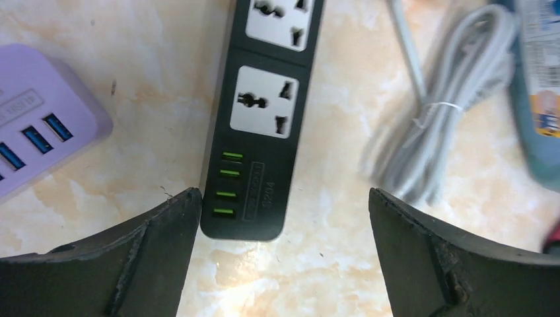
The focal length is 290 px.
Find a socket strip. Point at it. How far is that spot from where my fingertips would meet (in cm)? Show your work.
Where the fingertips would meet: pixel (284, 195), depth: about 14.9 cm
Socket strip: pixel (269, 49), depth: about 15.3 cm
Ahead = object depth - fingertip depth = 15.3 - 14.9 = 0.4 cm
Right of the fingertips: about -0.8 cm
Down from the fingertips: about -7.7 cm
Distance = sqrt(ahead^2 + right^2 + down^2) = sqrt(0.4^2 + (-0.8)^2 + (-7.7)^2) = 7.8 cm
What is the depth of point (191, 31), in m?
0.17
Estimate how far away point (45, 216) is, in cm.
15.2
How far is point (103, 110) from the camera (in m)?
0.14
